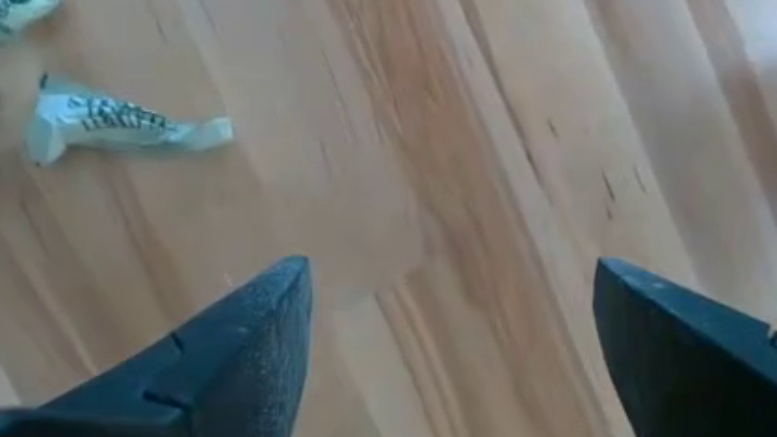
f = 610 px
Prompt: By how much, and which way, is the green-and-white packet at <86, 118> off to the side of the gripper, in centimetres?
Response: Left: 9.7 cm.

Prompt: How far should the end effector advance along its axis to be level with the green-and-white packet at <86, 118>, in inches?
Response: 2.6 in.

